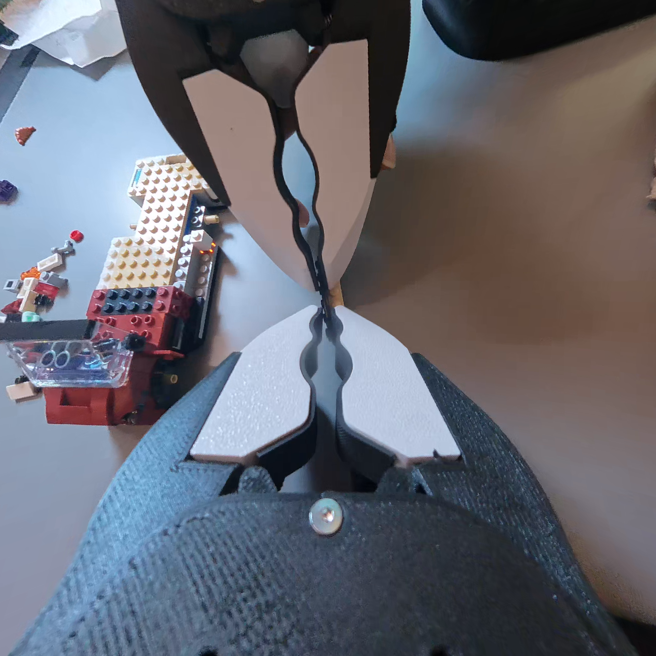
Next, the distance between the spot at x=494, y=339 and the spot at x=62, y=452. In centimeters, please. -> ~24.6 centimeters
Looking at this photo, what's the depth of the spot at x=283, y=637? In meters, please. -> ~0.038 meters
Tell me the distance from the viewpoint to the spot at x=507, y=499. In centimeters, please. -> ~5.6 centimeters
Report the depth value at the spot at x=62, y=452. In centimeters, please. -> ~15.8 centimeters
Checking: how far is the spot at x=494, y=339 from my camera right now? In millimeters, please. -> ~139 millimeters
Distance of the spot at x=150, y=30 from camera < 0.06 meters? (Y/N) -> N
